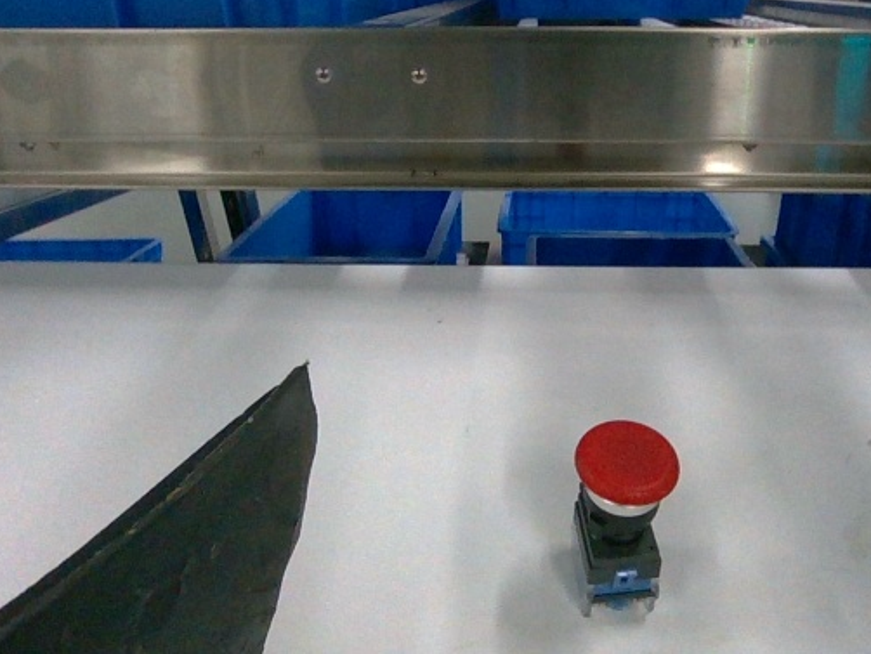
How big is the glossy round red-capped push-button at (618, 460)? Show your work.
Physical size ≈ 3.7 cm
Endpoints: (579, 447), (677, 480)
Size in pixels = √((677 − 579)² + (480 − 447)²) = 103 px
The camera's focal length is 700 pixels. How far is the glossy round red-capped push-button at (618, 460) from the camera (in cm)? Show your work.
Depth = focal length × physical size / size in pixels = 700 × 3.7 / 103 = 25.1 cm
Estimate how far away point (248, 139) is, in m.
0.42
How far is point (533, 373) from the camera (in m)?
0.41
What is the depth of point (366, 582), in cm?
29.2
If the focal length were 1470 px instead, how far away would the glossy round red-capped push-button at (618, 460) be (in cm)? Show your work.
Depth = focal length × physical size / size in pixels = 1470 × 3.7 / 103 = 52.8 cm
